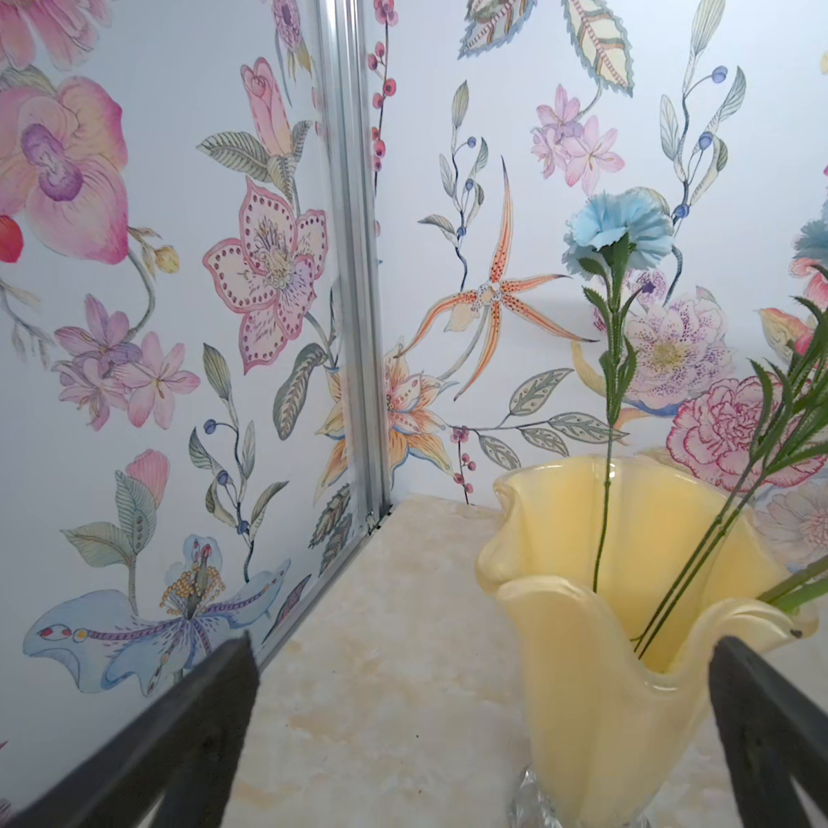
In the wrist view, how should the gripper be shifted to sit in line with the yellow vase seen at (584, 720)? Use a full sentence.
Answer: Centering the claw on the yellow vase seen at (584, 720) means moving it 0.045 m to the right and 0.124 m down.
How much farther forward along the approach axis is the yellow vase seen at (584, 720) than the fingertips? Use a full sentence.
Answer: The along-axis distance from the fingertips to the yellow vase seen at (584, 720) works out to 0.063 m.
